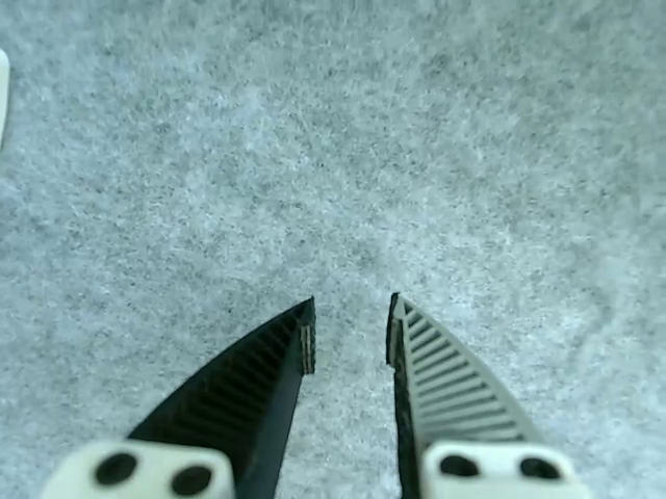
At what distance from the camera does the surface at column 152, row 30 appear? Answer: roughly 120 millimetres
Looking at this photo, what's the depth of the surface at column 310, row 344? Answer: roughly 127 millimetres
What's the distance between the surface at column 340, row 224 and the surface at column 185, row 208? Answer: roughly 46 millimetres
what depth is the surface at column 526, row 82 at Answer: roughly 125 millimetres
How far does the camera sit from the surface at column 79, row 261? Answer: roughly 145 millimetres
